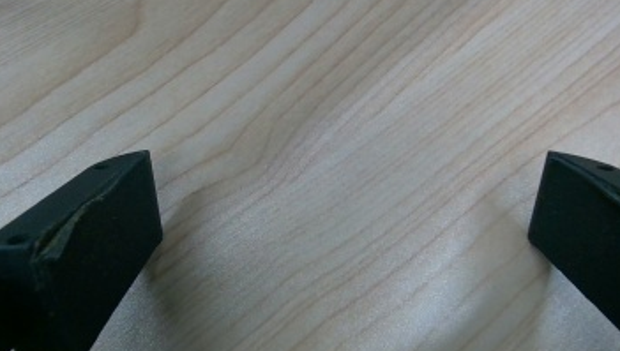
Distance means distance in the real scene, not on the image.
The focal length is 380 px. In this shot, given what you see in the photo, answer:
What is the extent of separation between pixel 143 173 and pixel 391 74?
0.08 m

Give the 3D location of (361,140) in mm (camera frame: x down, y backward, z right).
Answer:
(-11, -118, 16)

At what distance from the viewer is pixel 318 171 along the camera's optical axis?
0.373ft

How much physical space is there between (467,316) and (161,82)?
0.12 meters

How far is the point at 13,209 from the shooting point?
10.9 centimetres

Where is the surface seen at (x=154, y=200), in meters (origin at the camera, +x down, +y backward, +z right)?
(0.006, -0.087, -0.035)

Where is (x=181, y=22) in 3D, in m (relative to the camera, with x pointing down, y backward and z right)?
(-0.055, -0.136, -0.046)

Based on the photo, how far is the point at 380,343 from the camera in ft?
0.31

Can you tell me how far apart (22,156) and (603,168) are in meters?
0.15

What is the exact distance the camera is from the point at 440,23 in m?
0.14

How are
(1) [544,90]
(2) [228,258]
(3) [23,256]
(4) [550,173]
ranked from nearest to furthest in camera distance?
(3) [23,256] < (4) [550,173] < (2) [228,258] < (1) [544,90]

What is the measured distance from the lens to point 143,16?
0.14 m

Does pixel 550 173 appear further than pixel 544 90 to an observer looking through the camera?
No

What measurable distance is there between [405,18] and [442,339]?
107 mm

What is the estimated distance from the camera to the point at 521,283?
10.1 centimetres

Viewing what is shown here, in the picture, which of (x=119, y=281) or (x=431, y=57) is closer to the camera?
(x=119, y=281)

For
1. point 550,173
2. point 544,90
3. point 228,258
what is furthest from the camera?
point 544,90

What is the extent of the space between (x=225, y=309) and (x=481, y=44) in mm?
120

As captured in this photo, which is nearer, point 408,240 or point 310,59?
point 408,240

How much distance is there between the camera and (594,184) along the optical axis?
0.07 m

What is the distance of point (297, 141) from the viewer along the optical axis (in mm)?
117

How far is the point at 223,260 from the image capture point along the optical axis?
0.10 metres

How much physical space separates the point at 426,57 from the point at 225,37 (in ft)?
0.23
